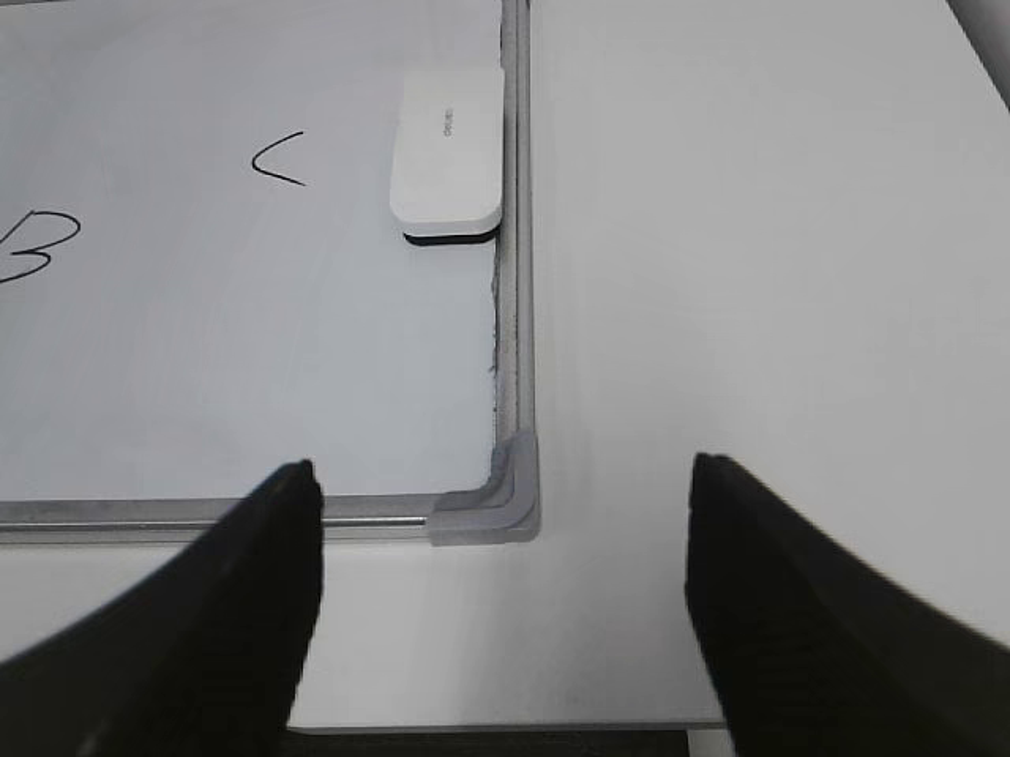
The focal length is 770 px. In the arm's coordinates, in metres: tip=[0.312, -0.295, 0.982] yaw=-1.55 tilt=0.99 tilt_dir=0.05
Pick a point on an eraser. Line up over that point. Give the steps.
Eraser: pixel (452, 153)
Spot straight below the gripper: (517, 693)
Gap right in the picture ≈ -0.028 m
Gap up in the picture ≈ 0.273 m
Picture right, in the arm's axes = (cos(yaw), sin(yaw)) = (cos(-1.55), sin(-1.55)) = (0.021, -1.000)
Picture up, in the arm's axes = (-sin(yaw), cos(yaw)) = (1.000, 0.021)
Move = gap right × picture right + gap up × picture up = -0.028 × (0.021, -1.000) + 0.273 × (1.000, 0.021) = (0.272, 0.034) m
New position = tip + move = (0.312, -0.295) + (0.272, 0.034) = (0.584, -0.261) m
Length of the move = √(0.272² + 0.034²) = 0.274 m
Lined up before moving (within 0.02 m)? 0.274 ≥ 0.02, so no
